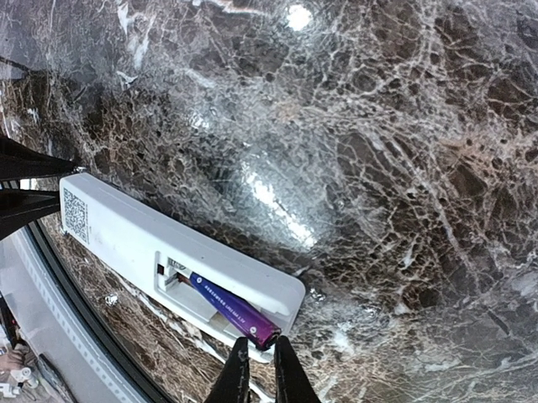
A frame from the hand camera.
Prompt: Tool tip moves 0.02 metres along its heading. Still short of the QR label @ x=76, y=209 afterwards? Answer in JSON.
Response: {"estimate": true}

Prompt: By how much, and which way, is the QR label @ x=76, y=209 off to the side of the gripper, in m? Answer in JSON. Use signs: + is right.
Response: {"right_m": -0.103}

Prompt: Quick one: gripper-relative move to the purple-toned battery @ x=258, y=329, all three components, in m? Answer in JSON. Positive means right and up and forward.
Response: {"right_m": -0.001, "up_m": 0.006, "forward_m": 0.004}

